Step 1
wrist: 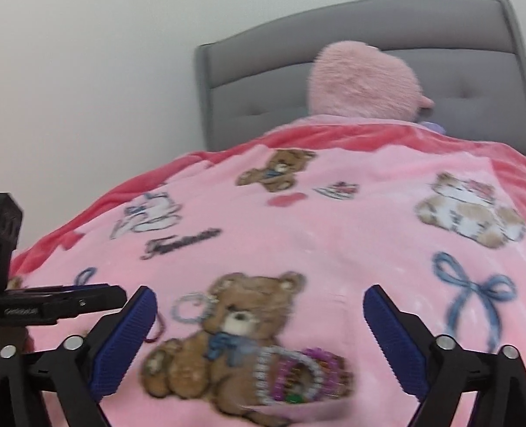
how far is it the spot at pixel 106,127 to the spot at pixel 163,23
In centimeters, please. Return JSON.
{"value_cm": 64.1}

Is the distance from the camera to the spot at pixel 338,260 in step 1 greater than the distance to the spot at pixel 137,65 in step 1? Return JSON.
{"value": false}

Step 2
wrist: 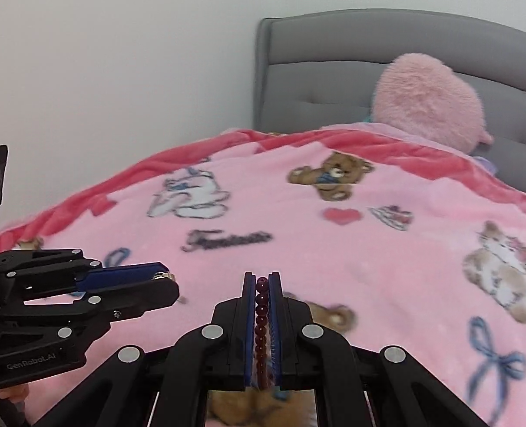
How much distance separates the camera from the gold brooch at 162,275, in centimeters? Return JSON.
{"value_cm": 15.0}

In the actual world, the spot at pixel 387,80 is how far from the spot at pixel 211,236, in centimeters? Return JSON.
{"value_cm": 72.3}

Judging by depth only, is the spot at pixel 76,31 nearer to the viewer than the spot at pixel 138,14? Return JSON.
{"value": true}

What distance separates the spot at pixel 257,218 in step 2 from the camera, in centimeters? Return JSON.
{"value_cm": 54.4}

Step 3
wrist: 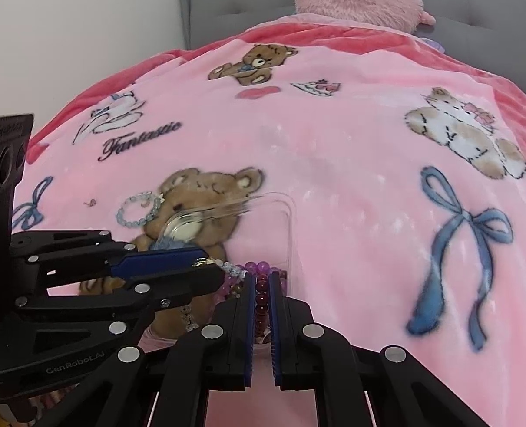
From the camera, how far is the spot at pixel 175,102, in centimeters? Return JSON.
{"value_cm": 50.5}

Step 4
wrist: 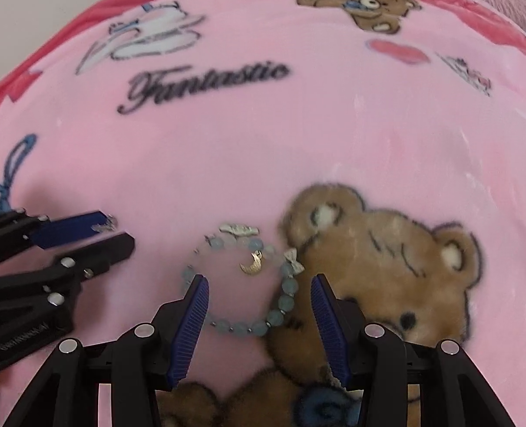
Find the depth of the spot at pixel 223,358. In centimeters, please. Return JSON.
{"value_cm": 11.9}

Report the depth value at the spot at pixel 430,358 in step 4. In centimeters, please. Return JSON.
{"value_cm": 6.2}

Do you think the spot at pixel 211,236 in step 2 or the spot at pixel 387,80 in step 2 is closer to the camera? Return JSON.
{"value": "spot at pixel 211,236 in step 2"}

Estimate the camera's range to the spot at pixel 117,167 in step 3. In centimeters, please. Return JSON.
{"value_cm": 38.2}

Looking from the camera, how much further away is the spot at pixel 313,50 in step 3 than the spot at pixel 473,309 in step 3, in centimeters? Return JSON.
{"value_cm": 41.1}

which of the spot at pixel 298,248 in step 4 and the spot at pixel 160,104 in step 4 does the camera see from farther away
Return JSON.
{"value": "spot at pixel 160,104 in step 4"}

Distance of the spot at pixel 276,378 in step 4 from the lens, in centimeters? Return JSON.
{"value_cm": 11.2}

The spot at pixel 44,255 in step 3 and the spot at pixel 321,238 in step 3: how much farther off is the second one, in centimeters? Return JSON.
{"value_cm": 11.6}

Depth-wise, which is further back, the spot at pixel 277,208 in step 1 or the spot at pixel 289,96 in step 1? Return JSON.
{"value": "spot at pixel 289,96 in step 1"}

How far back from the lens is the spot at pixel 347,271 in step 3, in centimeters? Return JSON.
{"value_cm": 20.1}

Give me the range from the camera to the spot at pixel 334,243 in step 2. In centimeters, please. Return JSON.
{"value_cm": 46.6}

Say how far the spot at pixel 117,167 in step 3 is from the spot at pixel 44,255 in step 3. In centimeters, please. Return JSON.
{"value_cm": 30.8}

